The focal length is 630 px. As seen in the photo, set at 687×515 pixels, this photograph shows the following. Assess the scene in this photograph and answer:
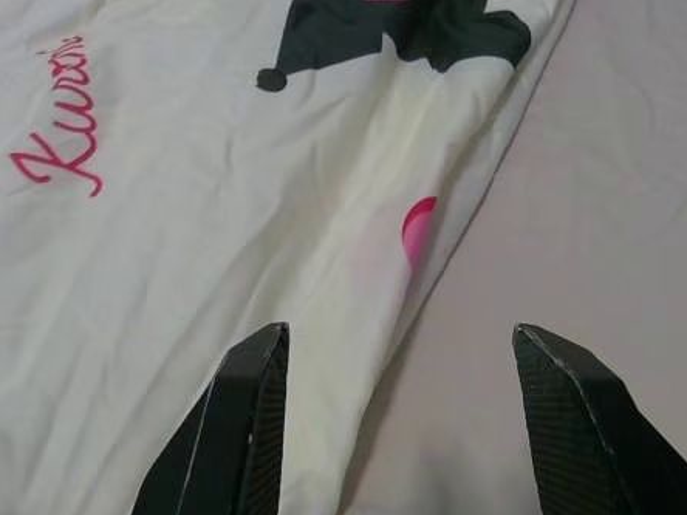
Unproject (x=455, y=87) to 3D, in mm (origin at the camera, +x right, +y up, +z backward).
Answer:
(61, 93, -346)

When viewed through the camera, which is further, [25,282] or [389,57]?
[389,57]

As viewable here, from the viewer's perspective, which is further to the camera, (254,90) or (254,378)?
(254,90)

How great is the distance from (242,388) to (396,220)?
0.720 feet

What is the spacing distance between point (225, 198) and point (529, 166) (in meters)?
0.166

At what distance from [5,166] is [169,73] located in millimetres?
101

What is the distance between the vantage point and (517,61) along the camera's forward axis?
36.0 centimetres

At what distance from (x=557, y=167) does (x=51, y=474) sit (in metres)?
0.285

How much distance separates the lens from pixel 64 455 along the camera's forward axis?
0.251 metres

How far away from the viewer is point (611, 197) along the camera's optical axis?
0.331m

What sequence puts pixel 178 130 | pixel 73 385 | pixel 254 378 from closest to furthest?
pixel 254 378 < pixel 73 385 < pixel 178 130

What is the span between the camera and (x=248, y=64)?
1.172 ft

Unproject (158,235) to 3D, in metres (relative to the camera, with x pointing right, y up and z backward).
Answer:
(-0.087, 0.010, -0.299)

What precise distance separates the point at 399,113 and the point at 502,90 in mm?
61

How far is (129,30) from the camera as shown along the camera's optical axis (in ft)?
1.270

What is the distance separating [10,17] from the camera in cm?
40.7

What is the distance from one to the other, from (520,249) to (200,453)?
0.266 m

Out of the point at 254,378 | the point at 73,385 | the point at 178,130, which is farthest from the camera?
the point at 178,130

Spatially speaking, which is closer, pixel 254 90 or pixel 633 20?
pixel 254 90

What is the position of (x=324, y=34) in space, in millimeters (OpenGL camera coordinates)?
(-11, 128, -364)

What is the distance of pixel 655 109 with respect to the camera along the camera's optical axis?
1.183ft

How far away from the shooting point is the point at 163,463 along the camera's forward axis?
0.249 feet

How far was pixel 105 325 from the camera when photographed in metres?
0.275
